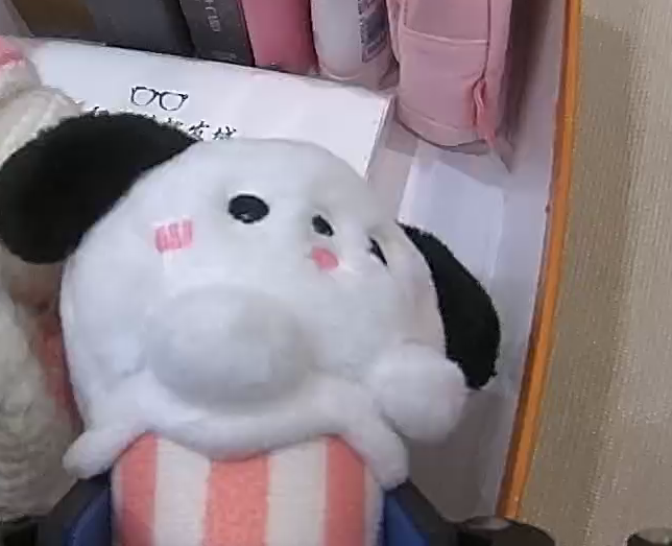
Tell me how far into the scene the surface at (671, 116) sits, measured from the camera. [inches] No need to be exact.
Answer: 12 inches
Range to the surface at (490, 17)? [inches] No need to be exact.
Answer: 10 inches
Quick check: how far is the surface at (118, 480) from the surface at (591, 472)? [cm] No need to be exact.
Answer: 19 centimeters
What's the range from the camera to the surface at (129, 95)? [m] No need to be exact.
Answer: 0.29 meters
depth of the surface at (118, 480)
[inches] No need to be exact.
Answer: 4 inches
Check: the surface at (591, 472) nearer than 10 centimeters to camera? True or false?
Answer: false
